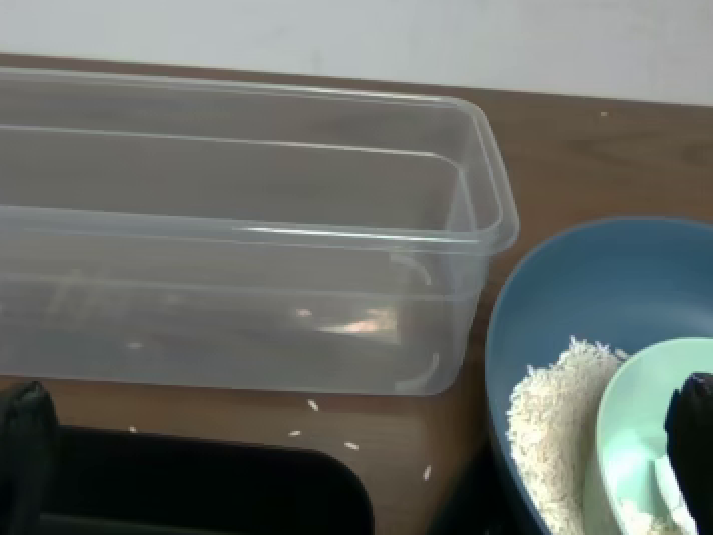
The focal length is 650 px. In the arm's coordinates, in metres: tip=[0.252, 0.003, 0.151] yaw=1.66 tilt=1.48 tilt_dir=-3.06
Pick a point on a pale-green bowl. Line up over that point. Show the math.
Pale-green bowl: at (637, 405)
Where the gripper would land: below the image
Offset right in the image ~ 0.122 m
Offset up in the image ~ 0.115 m
Image right, in the arm's axes = (cos(yaw), sin(yaw)) = (cos(1.66), sin(1.66)) = (-0.089, 0.996)
Image up, in the arm's axes = (-sin(yaw), cos(yaw)) = (-0.996, -0.089)
Move = offset right * image right + offset up * image up = 0.122 * (-0.089, 0.996) + 0.115 * (-0.996, -0.089) = (-0.125, 0.111) m
Target = tip + move = (0.252, 0.003) + (-0.125, 0.111) = (0.127, 0.114) m
Length of the move = sqrt((-0.125)**2 + 0.111**2) = 0.167 m
Lined up before moving (within 0.02 m)? 0.167 >= 0.02, so no
